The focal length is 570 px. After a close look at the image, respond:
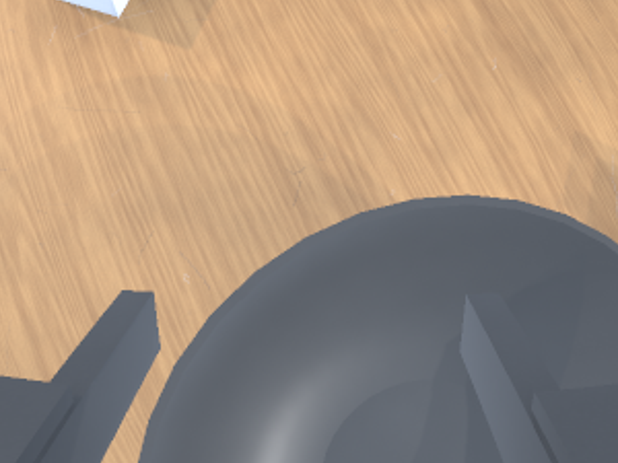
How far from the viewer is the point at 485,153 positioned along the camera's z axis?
23.5 cm

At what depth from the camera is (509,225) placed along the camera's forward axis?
17.4 centimetres

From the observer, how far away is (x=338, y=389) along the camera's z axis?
20.5 centimetres

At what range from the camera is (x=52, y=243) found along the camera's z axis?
21.2 centimetres

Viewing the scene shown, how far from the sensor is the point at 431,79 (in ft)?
0.786

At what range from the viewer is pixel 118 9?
0.753ft

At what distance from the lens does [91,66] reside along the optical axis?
0.228m
